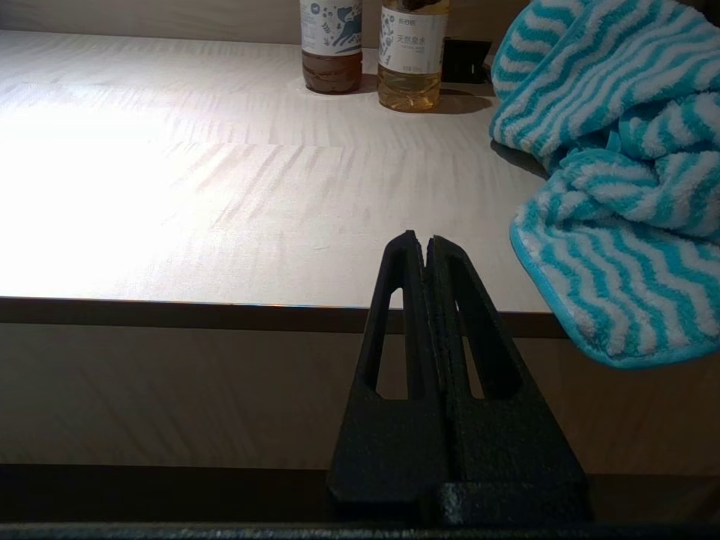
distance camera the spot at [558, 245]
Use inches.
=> About 11.6 inches.
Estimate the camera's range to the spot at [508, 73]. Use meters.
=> About 0.382 meters.
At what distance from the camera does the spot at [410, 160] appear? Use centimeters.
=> About 40.5 centimeters.
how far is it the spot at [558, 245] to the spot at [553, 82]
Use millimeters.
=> About 152 millimeters.
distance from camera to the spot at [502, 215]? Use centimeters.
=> About 34.0 centimeters.
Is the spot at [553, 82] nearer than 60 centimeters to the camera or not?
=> Yep.
